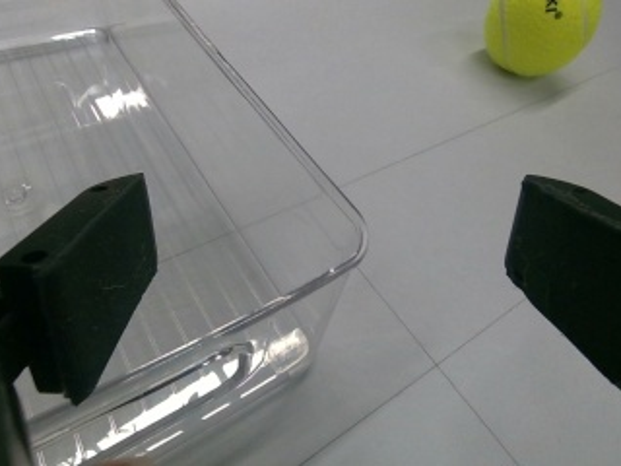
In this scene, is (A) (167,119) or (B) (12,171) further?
(A) (167,119)

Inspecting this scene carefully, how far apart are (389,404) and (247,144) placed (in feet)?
0.458

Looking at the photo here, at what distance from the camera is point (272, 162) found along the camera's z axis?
8.29 inches

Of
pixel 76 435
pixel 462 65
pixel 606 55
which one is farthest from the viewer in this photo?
pixel 606 55

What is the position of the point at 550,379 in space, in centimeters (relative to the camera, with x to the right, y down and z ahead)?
(9.1, 5.6, 16.1)

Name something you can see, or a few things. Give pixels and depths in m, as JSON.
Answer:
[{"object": "tray", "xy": [185, 193], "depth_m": 0.191}, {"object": "ball", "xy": [540, 33], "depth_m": 0.254}]

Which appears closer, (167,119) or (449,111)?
(167,119)

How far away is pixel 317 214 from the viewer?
0.194 meters

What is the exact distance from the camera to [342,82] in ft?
0.859

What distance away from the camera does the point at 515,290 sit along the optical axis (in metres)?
0.183

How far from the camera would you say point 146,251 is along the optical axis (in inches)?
3.75

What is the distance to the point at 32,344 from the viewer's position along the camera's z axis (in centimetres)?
6.6

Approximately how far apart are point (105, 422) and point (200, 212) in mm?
89

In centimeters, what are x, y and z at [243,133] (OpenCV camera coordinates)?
(-3.5, -5.2, 22.1)

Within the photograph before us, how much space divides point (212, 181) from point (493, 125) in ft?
0.565

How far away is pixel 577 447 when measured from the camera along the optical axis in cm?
14.7

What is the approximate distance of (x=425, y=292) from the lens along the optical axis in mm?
176

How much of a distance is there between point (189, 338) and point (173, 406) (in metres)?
0.023
